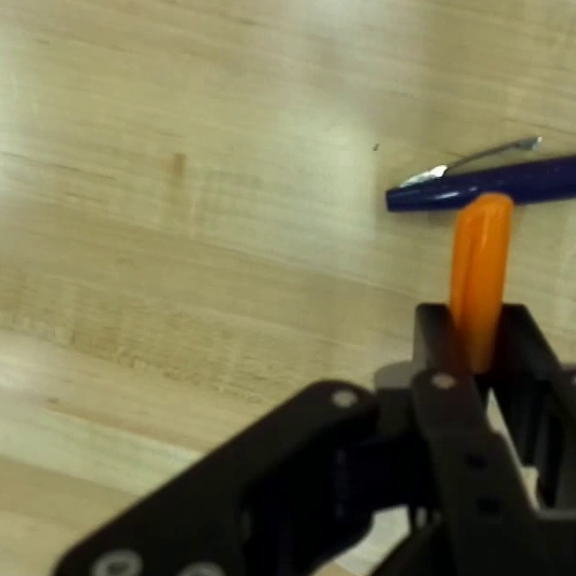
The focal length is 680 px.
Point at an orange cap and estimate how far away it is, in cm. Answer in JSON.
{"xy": [484, 220], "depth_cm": 14.8}
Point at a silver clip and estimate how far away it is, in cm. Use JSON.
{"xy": [528, 144], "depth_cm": 19.3}
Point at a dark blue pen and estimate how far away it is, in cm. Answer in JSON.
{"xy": [574, 176], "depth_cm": 18.4}
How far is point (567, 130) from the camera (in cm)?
19.1
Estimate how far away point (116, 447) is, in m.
0.250
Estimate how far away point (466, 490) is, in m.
0.090
